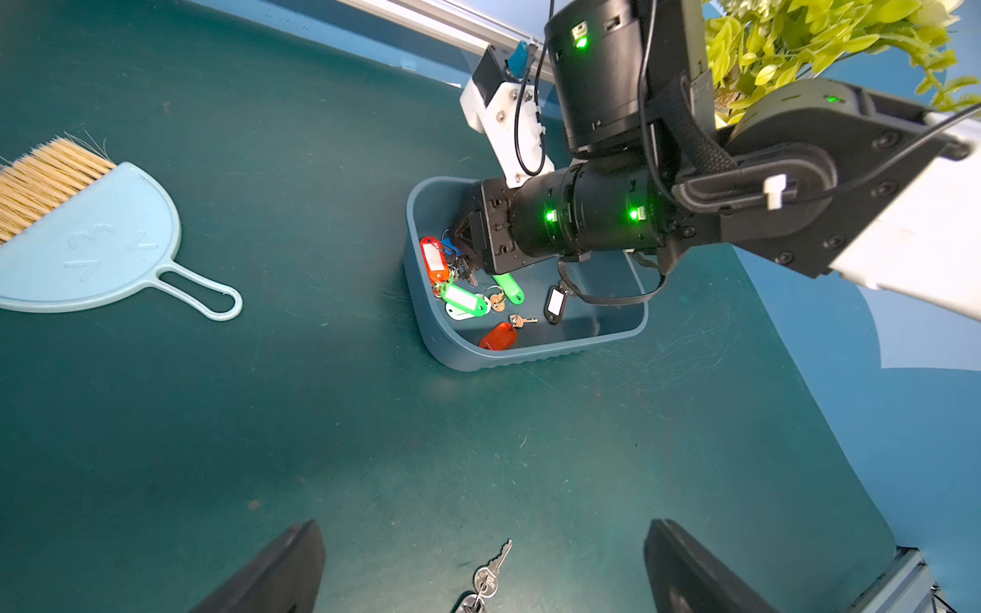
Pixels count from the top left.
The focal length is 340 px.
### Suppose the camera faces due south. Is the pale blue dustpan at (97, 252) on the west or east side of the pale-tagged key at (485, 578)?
east

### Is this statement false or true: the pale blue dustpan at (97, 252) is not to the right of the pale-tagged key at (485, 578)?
true

